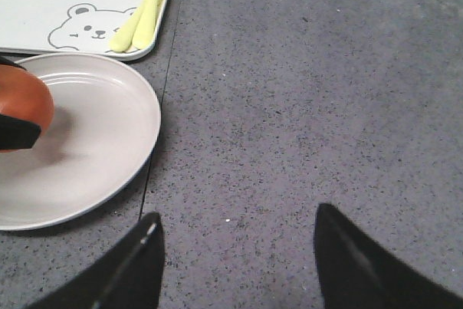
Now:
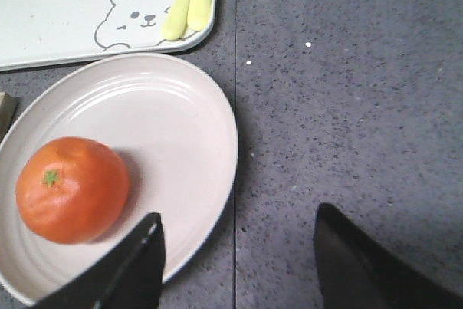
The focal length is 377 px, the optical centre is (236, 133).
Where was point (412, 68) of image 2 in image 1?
[292, 101]
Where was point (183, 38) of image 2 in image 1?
[127, 52]
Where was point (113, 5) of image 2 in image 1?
[69, 17]
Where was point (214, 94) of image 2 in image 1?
[146, 93]
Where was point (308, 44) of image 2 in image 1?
[224, 74]
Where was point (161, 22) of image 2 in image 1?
[109, 37]
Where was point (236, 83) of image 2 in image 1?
[164, 92]
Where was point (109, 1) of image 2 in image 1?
[66, 13]
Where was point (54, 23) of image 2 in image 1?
[12, 20]
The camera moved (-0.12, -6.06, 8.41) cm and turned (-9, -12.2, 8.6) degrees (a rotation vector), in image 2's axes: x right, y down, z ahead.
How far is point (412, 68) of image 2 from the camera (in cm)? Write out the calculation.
Same point in image 1: (292, 101)
Lens distortion: small
Without the rotation = (292, 101) rotated by (9, 12.2, -8.6) degrees = (370, 21)
Parallax in y = 21 - 68 = -47 px
Pixels from centre = 21 - 133 = -112 px
Depth = (focal length · move down - pixels from centre · move ahead) / parallax = (377 · (-6.06) - (-112) · 8.41) / (-47) = (-2284.62 - (-941.92)) / (-47) = -1342.7 / (-47) = 28.6 cm
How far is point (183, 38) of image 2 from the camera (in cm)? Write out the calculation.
Same point in image 1: (127, 52)
Lens distortion: small
Without the rotation = (127, 52) rotated by (9, 12.2, -8.6) degrees = (192, 4)
Parallax in y = 4 - 38 = -34 px
Pixels from centre = 4 - 133 = -129 px
Depth = (focal length · move down - pixels from centre · move ahead) / parallax = (377 · (-6.06) - (-129) · 8.41) / (-34) = (-2284.62 - (-1084.89)) / (-34) = -1199.73 / (-34) = 35.3 cm
